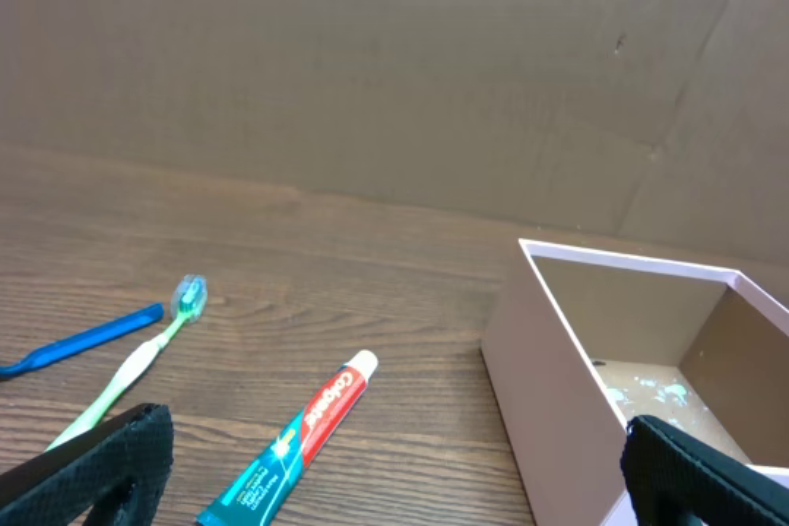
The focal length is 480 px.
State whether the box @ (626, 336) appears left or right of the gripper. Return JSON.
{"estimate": "right"}
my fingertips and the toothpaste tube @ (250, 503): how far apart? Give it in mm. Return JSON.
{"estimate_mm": 182}
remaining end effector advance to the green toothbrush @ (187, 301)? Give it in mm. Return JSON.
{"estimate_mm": 229}
